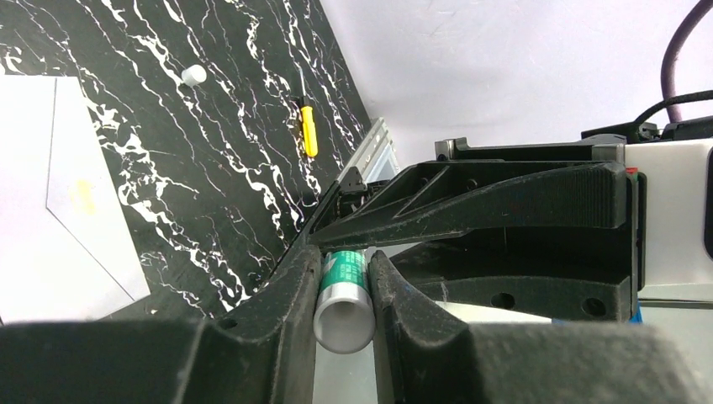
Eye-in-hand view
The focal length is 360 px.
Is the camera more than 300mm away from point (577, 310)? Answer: no
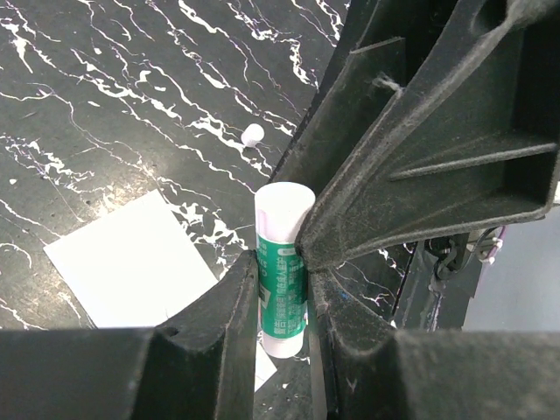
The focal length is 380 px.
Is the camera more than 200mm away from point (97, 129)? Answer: yes
